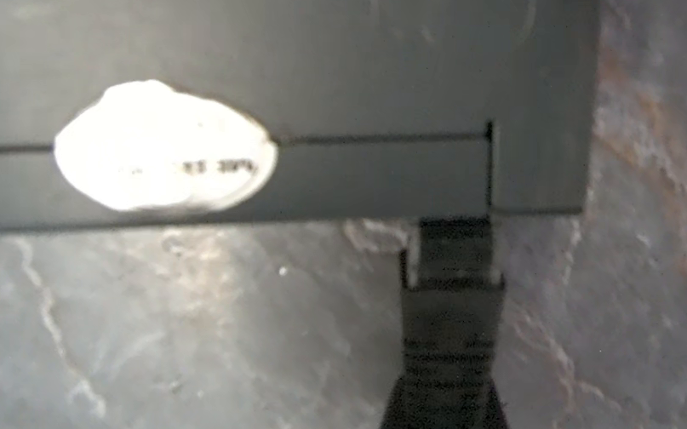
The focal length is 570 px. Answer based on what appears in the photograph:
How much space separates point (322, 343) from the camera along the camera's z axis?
100 mm

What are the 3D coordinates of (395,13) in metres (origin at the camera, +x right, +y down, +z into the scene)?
(0.005, -0.019, 0.054)

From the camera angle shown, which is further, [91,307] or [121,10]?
[91,307]

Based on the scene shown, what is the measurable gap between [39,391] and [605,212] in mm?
92

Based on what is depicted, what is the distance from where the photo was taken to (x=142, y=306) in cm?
9.8

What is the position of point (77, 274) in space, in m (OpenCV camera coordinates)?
(-0.038, 0.007, 0.096)

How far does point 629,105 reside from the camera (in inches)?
3.08

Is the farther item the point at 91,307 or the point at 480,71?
the point at 91,307

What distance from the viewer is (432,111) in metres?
0.059

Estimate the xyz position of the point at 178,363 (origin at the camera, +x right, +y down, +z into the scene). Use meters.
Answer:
(-0.025, 0.020, 0.103)

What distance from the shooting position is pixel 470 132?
0.195 feet

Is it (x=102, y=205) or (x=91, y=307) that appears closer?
(x=102, y=205)

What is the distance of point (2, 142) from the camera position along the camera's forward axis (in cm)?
6.2

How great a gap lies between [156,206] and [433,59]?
0.032 metres

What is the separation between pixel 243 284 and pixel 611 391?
6.5 cm

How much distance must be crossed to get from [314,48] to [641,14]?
0.158ft

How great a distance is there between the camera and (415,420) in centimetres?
8.5

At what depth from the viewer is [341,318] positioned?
9.8 cm

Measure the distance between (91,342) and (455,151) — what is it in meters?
0.068

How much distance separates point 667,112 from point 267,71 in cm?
5.9

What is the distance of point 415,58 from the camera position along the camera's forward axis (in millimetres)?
56
